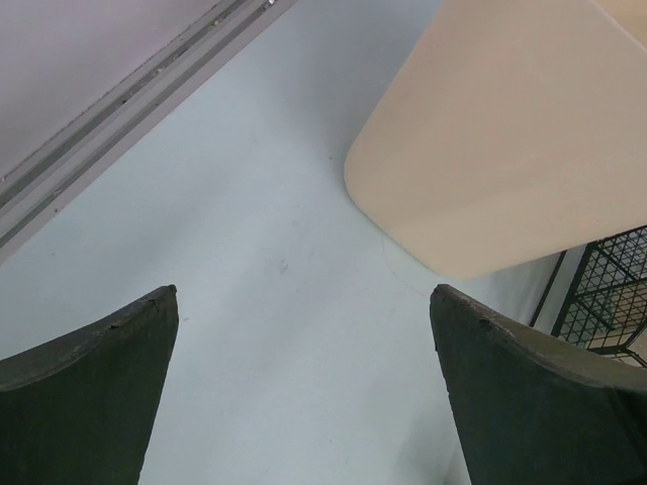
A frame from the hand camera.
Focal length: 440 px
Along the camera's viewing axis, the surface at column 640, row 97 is 20.0 cm out.
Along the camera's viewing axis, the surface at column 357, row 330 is 38.8 cm out.
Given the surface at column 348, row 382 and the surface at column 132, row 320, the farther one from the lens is the surface at column 348, row 382.
